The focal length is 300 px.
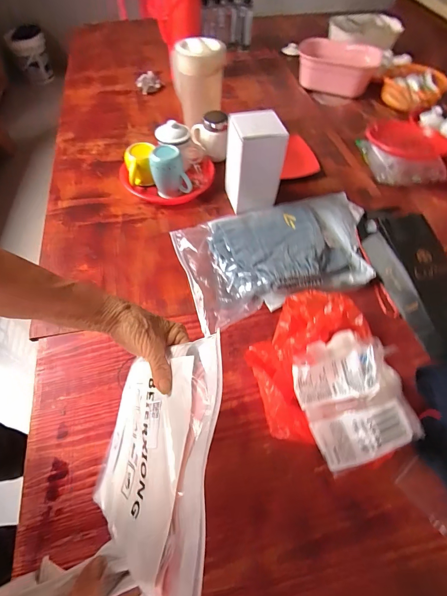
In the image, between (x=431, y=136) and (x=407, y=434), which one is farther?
(x=431, y=136)

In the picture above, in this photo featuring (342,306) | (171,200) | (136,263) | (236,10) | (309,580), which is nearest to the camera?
(309,580)

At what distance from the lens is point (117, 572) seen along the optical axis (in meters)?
0.28

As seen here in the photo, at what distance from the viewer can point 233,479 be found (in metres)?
0.47

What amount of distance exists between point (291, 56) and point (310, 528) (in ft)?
6.01

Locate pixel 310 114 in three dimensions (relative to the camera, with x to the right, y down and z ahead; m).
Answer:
(0.328, -0.693, 1.173)

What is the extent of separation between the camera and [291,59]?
1.50 metres

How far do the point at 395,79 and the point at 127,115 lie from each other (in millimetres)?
1011

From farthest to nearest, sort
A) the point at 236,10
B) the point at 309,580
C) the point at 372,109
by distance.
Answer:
the point at 236,10
the point at 372,109
the point at 309,580

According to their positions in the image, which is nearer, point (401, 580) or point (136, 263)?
point (401, 580)

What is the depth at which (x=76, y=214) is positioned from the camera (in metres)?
0.79

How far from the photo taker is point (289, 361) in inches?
20.21

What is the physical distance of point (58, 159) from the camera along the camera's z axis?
920 mm

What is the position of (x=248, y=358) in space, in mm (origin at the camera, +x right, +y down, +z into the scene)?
(44, 109, 540)

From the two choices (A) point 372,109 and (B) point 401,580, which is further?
(A) point 372,109

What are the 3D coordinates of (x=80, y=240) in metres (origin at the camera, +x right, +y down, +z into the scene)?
(-0.354, -0.141, 0.743)

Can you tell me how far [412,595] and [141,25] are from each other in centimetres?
224.2

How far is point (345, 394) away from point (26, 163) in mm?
2147

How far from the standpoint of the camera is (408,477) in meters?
0.48

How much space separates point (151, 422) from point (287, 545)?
29.2cm

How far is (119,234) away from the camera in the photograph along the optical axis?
29.84 inches

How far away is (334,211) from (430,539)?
2.235ft

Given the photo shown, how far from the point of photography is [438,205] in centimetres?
87.9
